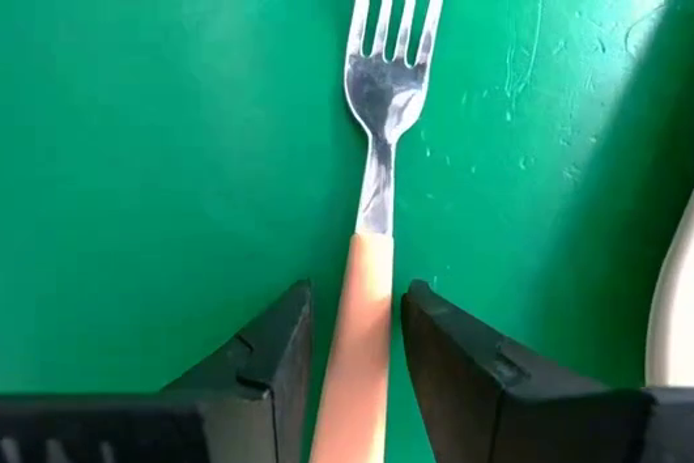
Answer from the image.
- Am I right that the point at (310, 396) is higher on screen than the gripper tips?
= no
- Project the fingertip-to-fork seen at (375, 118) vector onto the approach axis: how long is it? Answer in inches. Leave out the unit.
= 0.5
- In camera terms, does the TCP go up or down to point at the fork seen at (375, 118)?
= up
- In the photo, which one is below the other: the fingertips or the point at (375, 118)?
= the fingertips
